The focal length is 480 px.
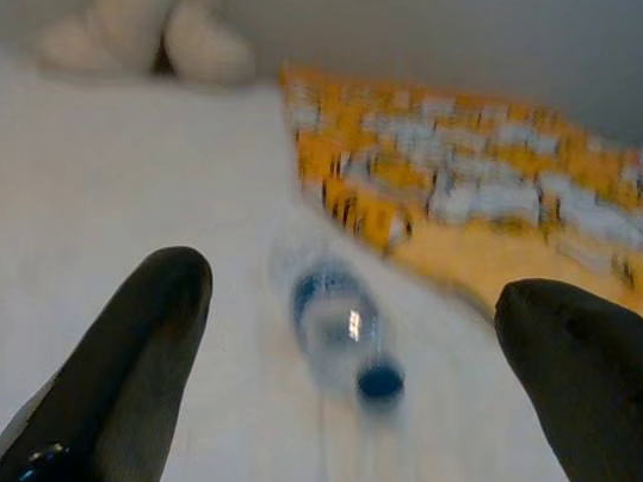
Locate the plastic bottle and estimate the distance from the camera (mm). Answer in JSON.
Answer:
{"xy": [338, 323], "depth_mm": 335}

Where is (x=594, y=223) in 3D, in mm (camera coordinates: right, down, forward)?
(369, -23, 663)

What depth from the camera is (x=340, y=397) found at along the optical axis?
0.322 meters

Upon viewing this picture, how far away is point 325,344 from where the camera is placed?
0.338m

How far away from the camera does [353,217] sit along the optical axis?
555mm

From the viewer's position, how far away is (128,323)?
0.071m

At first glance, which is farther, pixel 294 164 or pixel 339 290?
pixel 294 164

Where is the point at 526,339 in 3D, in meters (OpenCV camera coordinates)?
(0.039, 0.019, 0.093)

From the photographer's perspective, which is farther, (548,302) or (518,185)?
(518,185)

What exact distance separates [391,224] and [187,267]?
461 mm

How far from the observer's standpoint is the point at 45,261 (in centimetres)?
42.3

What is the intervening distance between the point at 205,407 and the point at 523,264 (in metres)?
0.347

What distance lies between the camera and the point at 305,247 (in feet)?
1.669

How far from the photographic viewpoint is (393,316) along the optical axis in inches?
16.42

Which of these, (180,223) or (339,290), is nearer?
(339,290)

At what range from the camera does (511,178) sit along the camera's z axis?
30.86 inches

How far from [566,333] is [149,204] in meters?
0.532

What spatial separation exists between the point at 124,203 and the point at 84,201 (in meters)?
0.043
